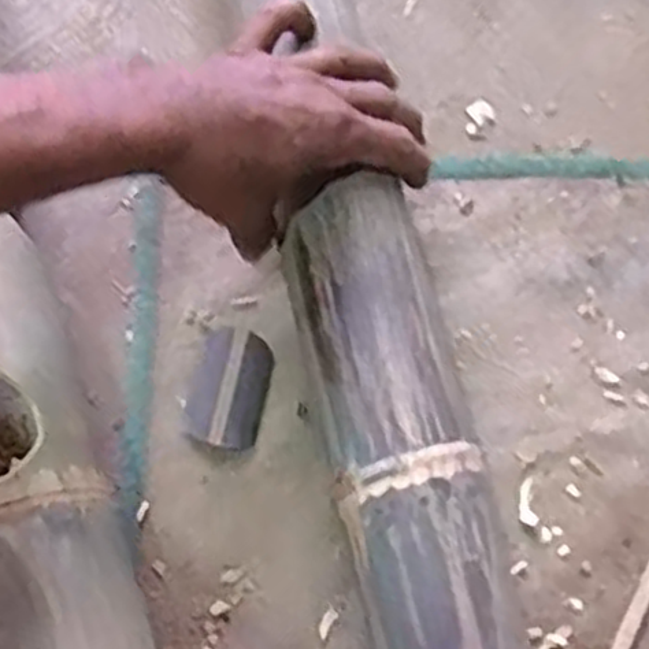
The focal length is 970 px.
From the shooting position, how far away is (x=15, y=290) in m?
0.474

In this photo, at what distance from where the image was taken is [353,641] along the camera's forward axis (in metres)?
0.500

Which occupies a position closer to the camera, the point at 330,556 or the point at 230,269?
the point at 330,556

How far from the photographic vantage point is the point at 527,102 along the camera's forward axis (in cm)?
63.0

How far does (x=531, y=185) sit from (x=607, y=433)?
15.6cm

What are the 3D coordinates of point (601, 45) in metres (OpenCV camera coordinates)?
(0.174, -0.176, 0.650)

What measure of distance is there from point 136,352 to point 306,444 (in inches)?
4.33

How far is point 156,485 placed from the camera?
1.708 feet

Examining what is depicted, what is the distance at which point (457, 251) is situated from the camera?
1.930 feet

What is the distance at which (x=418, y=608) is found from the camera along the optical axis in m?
0.445

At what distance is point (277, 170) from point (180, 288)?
0.404 feet

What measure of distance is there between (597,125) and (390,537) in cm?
31.3

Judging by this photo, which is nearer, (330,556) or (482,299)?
(330,556)

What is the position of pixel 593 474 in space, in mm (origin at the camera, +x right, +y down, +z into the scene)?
(146, 83, 549)

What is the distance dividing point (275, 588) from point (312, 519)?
41 millimetres

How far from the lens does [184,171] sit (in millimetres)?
439

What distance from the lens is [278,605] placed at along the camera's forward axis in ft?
1.656

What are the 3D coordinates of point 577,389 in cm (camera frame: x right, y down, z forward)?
(14.1, 3.8, 56.6)

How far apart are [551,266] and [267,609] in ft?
0.851

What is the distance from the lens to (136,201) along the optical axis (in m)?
0.575

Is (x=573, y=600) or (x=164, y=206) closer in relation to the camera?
(x=573, y=600)
